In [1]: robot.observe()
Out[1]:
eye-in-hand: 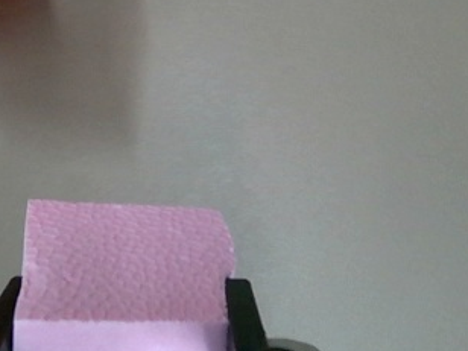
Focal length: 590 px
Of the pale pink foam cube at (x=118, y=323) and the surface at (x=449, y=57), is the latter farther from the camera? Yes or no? yes
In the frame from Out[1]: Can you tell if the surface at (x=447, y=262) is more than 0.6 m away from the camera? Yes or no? no
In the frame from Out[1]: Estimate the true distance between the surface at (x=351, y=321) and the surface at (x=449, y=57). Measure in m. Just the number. 0.158
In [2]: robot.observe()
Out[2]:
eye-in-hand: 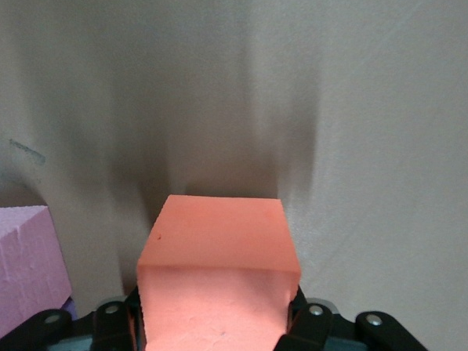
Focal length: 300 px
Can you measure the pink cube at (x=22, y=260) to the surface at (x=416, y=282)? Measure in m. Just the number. 0.227
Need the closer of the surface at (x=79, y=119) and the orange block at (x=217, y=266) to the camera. orange block at (x=217, y=266)
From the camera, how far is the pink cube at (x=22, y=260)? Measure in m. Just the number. 0.156
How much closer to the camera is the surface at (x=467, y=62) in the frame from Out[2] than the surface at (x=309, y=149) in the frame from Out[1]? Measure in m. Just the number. 0.165
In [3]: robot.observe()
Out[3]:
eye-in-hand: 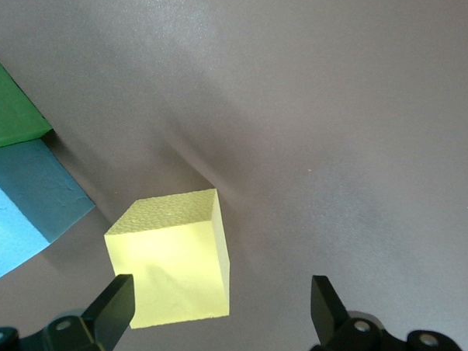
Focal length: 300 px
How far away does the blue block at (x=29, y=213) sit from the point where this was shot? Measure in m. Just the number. 0.162
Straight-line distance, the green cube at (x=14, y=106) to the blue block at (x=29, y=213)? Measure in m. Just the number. 0.069
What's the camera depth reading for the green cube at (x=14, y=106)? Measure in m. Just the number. 0.183
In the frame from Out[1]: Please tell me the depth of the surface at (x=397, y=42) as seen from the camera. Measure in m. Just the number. 0.294
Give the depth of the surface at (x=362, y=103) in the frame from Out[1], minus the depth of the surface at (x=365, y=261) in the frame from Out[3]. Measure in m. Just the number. 0.065
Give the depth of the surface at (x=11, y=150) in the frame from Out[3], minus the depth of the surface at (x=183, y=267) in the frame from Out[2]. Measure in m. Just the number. 0.065
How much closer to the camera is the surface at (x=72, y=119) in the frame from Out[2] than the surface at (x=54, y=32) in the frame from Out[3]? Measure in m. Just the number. 0.032
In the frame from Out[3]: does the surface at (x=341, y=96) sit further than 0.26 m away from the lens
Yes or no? no
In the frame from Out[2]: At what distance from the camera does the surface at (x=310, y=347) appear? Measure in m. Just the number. 0.085
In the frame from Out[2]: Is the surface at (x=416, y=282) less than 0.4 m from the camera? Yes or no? yes
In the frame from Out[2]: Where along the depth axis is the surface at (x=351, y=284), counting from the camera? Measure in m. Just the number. 0.190
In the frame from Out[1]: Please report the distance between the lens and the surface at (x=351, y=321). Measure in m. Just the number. 0.358
